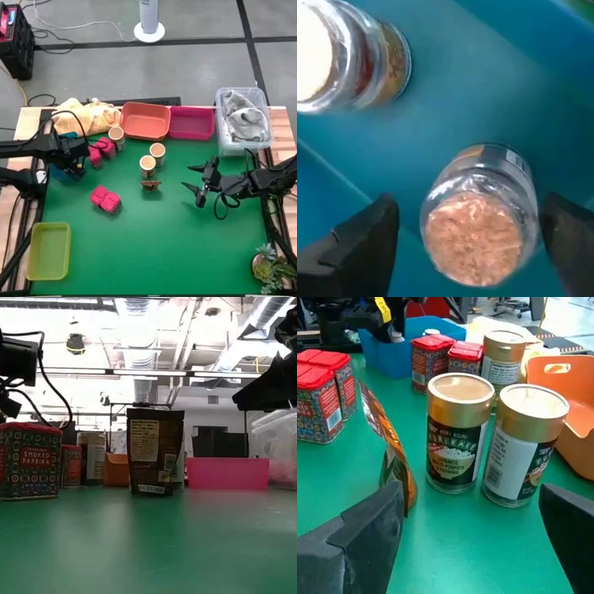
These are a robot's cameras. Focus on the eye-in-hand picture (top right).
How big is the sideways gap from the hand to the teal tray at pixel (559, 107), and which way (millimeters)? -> 40 millimeters to the right, roughly.
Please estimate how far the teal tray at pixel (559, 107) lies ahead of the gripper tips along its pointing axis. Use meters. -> That'd be 0.031 meters.
